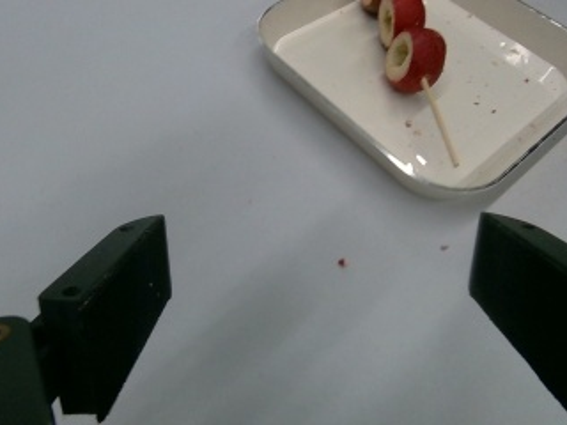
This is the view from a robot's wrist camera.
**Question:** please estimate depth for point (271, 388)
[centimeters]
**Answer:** Approximately 13.5 centimeters

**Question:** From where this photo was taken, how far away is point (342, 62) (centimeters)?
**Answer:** Approximately 21.7 centimeters

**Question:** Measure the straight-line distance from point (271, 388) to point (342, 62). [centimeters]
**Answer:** Approximately 17.2 centimeters

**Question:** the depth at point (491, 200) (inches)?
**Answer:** Approximately 7.1 inches

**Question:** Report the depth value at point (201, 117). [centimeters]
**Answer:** Approximately 19.5 centimeters

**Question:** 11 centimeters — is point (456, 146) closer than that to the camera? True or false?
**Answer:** False

